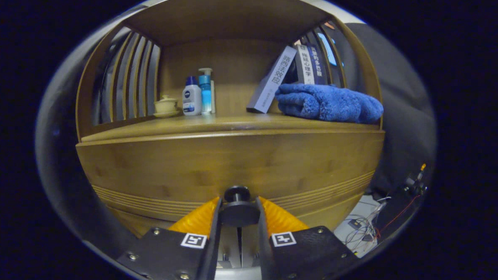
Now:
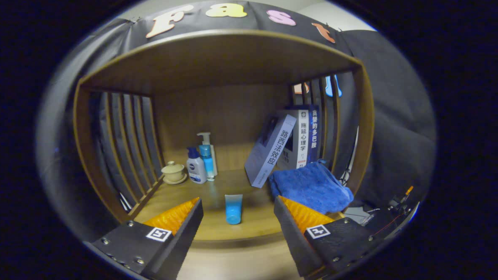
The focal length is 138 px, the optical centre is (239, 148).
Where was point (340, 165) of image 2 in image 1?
hidden
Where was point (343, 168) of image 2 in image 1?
hidden
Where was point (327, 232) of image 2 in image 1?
on the gripper
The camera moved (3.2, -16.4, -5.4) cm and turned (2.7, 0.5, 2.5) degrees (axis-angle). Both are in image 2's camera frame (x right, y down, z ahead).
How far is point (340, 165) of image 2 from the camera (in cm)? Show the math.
Same point in image 1: hidden, so can't triangulate
Estimated depth ≈ 78.7 cm
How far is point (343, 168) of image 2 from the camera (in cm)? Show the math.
Same point in image 1: hidden, so can't triangulate
Estimated depth ≈ 80.3 cm
